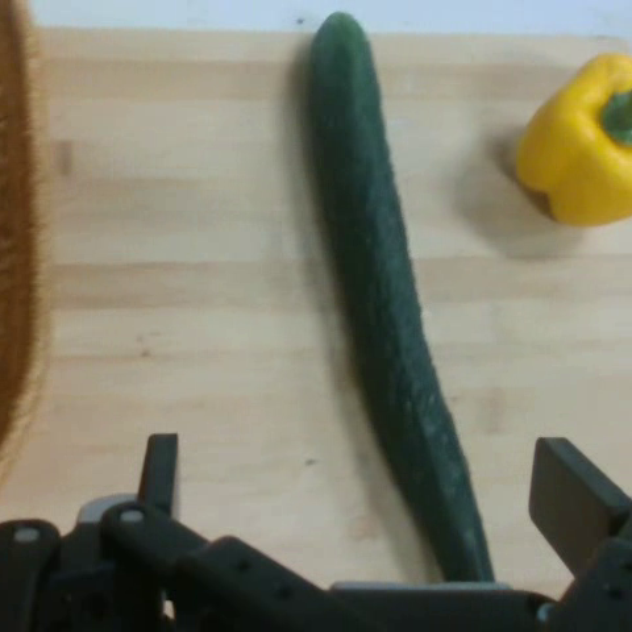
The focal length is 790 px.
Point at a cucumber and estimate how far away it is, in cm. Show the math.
Location: (364, 227)
Edges: (344, 313), (417, 296)
Apparent size = √((417 − 344)² + (313 − 296)²) = 75 px
Actual size ≈ 3.8 cm
Depth = focal length × actual size ÷ apparent size = 790 × 3.8 ÷ 75 = 40.0 cm
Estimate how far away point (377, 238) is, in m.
0.393
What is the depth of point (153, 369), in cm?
40.0
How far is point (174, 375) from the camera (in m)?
0.400
